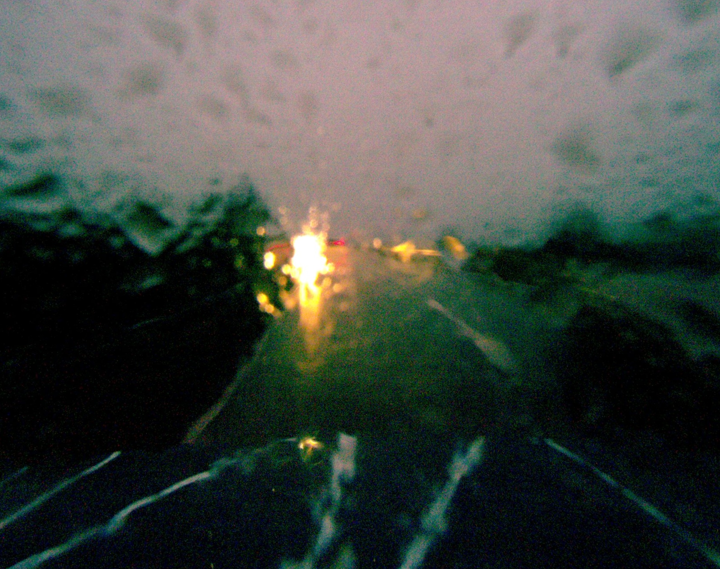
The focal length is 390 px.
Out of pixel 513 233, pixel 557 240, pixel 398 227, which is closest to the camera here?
pixel 398 227

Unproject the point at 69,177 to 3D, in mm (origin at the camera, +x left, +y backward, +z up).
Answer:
(9578, -12356, 3523)

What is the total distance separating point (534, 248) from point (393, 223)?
76.6ft

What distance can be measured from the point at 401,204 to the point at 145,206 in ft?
53.9

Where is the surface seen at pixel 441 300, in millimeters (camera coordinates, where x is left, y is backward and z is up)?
(-2095, -10169, -387)

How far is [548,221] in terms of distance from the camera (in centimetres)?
2373

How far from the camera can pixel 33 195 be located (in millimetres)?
12375

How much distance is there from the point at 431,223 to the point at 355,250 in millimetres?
47894

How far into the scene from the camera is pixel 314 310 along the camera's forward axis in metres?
9.22

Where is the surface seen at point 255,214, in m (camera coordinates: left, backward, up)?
(7.28, -26.82, 4.88)

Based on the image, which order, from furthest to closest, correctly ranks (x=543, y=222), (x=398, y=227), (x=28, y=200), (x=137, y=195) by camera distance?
(x=543, y=222) → (x=137, y=195) → (x=28, y=200) → (x=398, y=227)

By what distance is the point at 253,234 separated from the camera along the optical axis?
27869mm

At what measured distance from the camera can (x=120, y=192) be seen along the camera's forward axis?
1663 cm

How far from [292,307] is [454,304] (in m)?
4.00

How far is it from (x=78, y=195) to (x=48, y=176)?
1053 millimetres

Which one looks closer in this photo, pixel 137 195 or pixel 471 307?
pixel 471 307

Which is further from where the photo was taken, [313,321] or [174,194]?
[174,194]

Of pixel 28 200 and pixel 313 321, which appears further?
pixel 28 200

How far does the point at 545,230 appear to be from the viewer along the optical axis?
2414 centimetres

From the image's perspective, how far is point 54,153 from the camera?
12.4 m

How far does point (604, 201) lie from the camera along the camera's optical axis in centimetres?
247

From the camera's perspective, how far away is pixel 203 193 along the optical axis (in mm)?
35426

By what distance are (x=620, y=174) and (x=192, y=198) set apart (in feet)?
122
